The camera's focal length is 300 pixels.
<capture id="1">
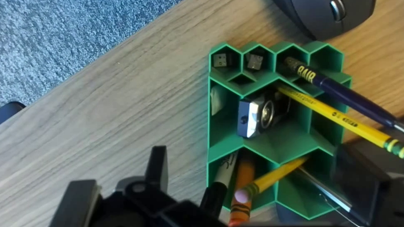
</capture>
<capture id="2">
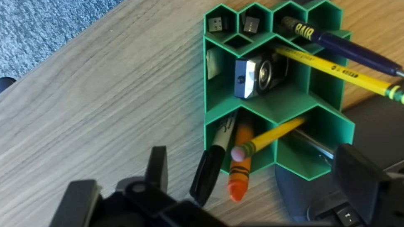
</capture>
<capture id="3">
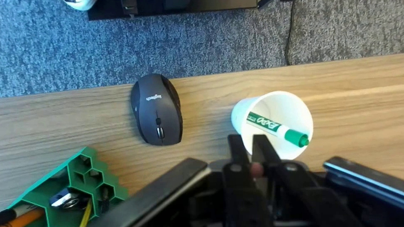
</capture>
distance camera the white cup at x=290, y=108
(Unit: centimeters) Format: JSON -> {"estimate_cm": 37.6}
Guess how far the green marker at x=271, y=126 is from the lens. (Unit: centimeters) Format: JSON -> {"estimate_cm": 39.7}
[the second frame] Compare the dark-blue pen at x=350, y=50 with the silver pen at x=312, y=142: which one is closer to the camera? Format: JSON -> {"estimate": "dark-blue pen"}
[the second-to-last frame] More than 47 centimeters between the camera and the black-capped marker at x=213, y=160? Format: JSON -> {"estimate": false}
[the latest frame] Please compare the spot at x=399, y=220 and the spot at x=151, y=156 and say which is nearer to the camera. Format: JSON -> {"estimate": "spot at x=399, y=220"}
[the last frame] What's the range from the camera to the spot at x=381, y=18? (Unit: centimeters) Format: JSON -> {"estimate_cm": 129.5}
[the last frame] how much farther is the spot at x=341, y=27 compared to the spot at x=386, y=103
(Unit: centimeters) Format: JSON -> {"estimate_cm": 76.6}
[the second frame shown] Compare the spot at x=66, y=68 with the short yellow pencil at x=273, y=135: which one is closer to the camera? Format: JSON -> {"estimate": "short yellow pencil at x=273, y=135"}
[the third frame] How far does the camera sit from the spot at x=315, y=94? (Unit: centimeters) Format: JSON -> {"estimate_cm": 48.3}
